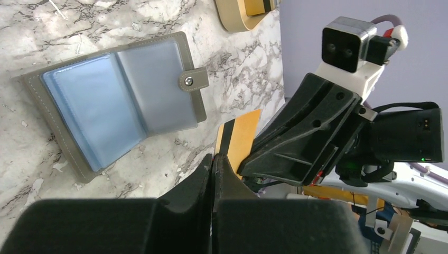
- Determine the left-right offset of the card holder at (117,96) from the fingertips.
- 9.8 centimetres left
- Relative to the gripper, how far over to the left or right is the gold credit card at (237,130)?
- 1.5 centimetres right
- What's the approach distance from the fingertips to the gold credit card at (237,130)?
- 1.9 centimetres
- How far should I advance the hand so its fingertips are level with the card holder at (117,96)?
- 8.8 centimetres
